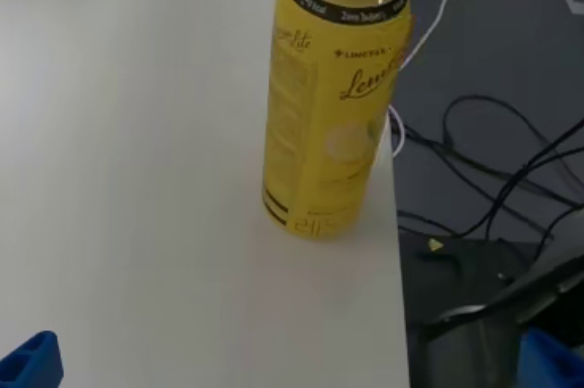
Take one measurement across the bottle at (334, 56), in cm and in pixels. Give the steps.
Physical size ~ 6.0 cm
Opposite edges: (272, 41), (397, 72)
Apparent size = sqrt((397 - 272)**2 + (72 - 41)**2) = 129 px
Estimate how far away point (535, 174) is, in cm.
141.8
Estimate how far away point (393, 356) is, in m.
0.339
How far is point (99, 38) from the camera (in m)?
0.490
